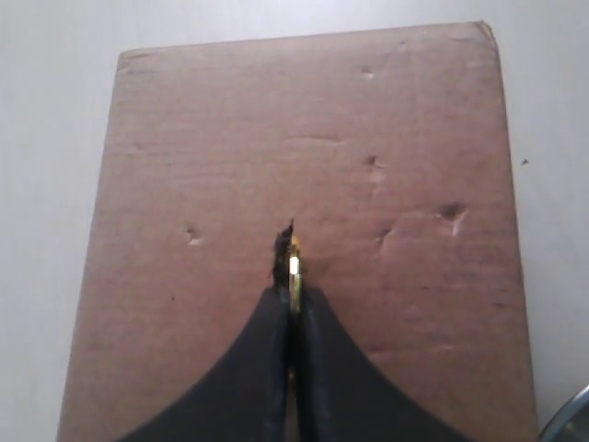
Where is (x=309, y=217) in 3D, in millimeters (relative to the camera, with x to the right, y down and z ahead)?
(5, 5, 137)

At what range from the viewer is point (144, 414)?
13.0 centimetres

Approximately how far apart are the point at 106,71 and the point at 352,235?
24.2 centimetres

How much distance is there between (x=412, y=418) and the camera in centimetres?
6.5

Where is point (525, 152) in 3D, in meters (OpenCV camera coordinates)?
(0.119, -0.025, 0.234)

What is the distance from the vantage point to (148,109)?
0.160m

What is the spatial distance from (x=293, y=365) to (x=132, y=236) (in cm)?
7.0

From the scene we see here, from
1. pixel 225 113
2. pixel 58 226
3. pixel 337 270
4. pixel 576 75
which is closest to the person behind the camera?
pixel 337 270

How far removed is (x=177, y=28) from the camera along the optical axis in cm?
30.2

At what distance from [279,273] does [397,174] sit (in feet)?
0.150

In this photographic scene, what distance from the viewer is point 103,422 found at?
132 millimetres

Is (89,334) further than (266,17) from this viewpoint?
No

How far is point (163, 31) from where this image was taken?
30.4 cm

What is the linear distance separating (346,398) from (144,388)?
0.085m

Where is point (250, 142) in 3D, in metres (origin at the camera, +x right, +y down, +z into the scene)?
(-0.014, -0.019, 0.148)

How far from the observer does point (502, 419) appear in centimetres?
11.3

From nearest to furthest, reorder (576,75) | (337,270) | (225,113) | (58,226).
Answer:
(337,270), (225,113), (576,75), (58,226)

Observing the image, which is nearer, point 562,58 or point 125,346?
point 125,346

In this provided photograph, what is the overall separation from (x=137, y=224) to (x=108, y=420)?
0.058 metres

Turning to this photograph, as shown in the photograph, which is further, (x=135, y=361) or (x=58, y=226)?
(x=58, y=226)

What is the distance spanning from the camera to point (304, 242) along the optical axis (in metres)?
0.135

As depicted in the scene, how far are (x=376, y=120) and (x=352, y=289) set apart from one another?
5.3 centimetres

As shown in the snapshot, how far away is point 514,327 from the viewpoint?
118 millimetres
